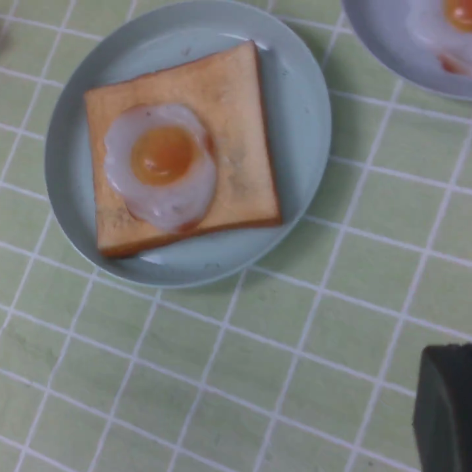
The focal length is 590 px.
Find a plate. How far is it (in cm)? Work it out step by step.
Pixel: (189, 30)
Opposite edges: (45, 159), (330, 129)
Span in pixels = sqrt((330 - 45)^2 + (159 - 129)^2) = 287 px
Actual span ≈ 18.5 cm
Depth = focal length * actual span / span in pixels = 590 * 18.5 / 287 = 38.0 cm
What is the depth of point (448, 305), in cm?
33.1
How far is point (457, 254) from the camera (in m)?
0.333
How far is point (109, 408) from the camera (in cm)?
37.2
